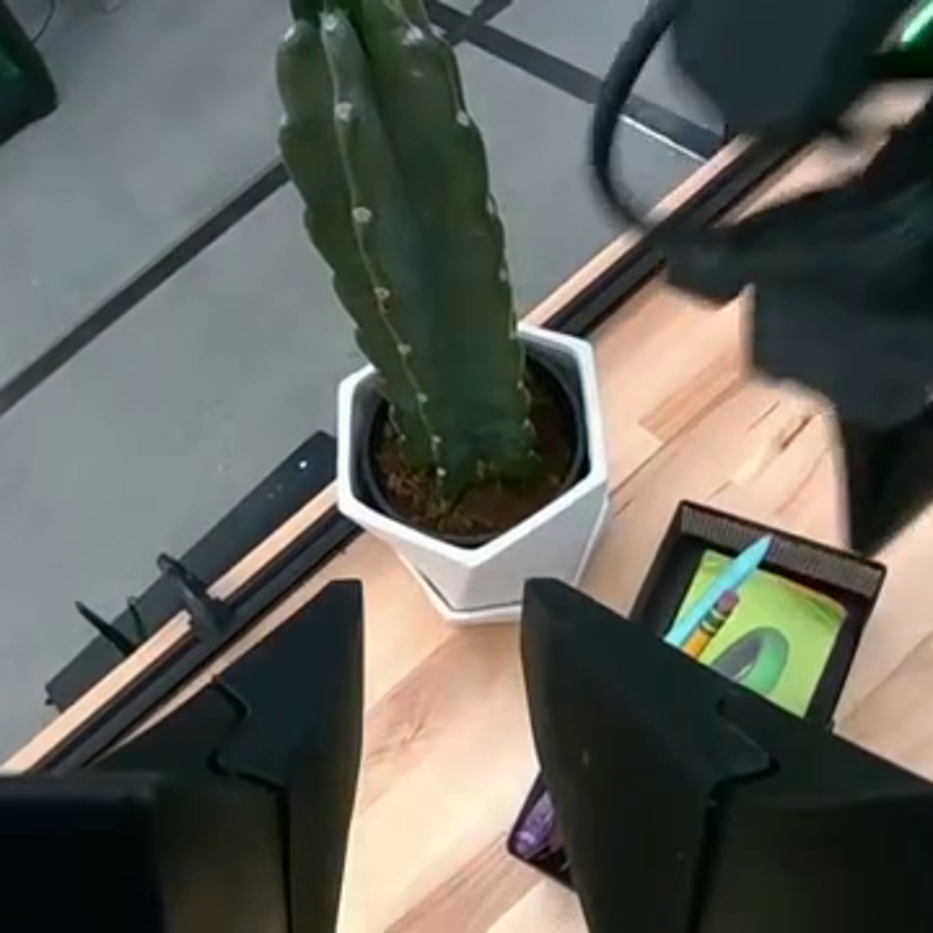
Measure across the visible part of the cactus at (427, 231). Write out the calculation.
Actual size: about 6.2 cm
Opposite edges: (326, 264), (497, 209)
Apparent size = sqrt((497 - 326)^2 + (264 - 209)^2) = 180 px
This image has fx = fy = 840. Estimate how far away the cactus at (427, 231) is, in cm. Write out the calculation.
Depth = focal length * actual size / apparent size = 840 * 6.2 / 180 = 28.9 cm
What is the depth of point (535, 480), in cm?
41.2
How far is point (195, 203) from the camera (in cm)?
214.7
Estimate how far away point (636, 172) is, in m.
1.747
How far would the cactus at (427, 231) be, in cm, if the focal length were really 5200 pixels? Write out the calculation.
Depth = focal length * actual size / apparent size = 5200 * 6.2 / 180 = 179.1 cm
